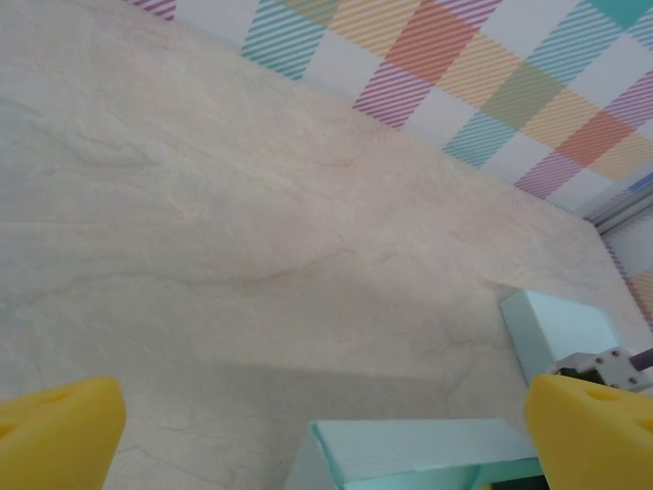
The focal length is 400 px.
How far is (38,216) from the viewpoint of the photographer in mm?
281

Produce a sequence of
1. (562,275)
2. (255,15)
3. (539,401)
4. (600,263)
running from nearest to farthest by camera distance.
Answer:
(539,401), (255,15), (562,275), (600,263)

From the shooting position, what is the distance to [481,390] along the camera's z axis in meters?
0.394

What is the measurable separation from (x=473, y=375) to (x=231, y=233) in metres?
0.277

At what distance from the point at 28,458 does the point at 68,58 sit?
0.423m

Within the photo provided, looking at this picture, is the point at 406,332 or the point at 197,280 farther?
the point at 406,332

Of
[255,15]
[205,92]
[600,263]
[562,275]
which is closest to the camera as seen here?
[205,92]

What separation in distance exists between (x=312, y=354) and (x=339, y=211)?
0.172 metres

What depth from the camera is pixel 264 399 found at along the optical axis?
28.7 centimetres

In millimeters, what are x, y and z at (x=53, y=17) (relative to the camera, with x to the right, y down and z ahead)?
(-267, -228, 396)

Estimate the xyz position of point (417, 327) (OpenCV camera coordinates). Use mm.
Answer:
(97, 81, 400)

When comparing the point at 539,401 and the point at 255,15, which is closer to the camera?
the point at 539,401

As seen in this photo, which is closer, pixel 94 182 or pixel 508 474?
pixel 508 474

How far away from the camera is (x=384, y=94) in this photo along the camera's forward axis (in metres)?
0.581

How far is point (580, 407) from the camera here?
0.247ft

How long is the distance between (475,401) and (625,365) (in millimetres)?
204

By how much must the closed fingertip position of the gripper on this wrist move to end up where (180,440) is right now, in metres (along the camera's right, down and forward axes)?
(-0.088, 0.086, 0.155)

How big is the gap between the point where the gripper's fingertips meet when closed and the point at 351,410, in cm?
24.2

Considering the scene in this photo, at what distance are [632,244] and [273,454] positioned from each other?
83.5cm

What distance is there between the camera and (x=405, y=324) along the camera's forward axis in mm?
395

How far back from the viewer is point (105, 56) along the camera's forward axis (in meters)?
0.401

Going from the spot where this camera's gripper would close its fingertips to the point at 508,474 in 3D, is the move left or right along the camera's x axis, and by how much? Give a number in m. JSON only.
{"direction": "right", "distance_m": 0.108}

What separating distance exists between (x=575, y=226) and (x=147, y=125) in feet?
2.434

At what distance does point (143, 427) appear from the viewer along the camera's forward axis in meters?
0.242

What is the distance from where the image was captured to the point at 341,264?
1.306 ft

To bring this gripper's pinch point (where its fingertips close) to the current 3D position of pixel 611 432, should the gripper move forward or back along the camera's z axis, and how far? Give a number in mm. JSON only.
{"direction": "back", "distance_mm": 25}

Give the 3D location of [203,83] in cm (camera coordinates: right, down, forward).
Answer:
(-13.3, -18.5, 45.2)
